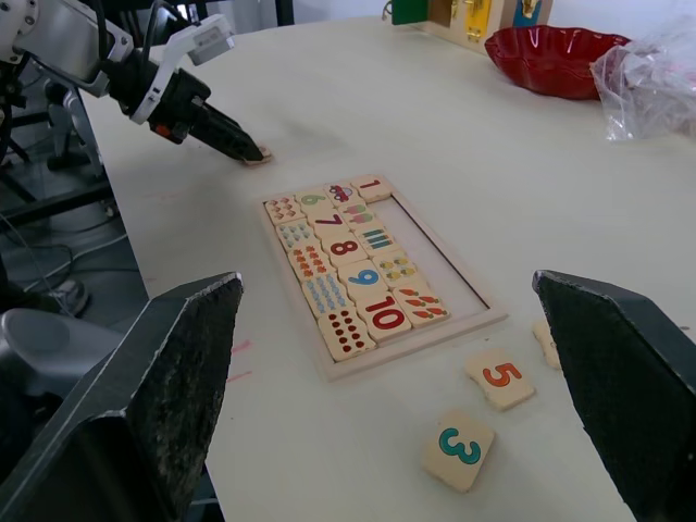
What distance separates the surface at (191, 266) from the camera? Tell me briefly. About 32.3cm from the camera.
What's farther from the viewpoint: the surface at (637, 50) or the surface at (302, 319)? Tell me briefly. That would be the surface at (637, 50).
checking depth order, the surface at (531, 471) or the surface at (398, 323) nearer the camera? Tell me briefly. The surface at (531, 471), it seems.
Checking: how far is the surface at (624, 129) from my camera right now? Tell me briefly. The surface at (624, 129) sits about 47.1cm away.
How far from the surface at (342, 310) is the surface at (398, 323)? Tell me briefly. My estimate is 3.8cm.
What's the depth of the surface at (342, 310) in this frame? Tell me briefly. Around 28.3cm.
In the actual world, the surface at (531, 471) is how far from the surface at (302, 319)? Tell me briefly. Looks like 15.6cm.
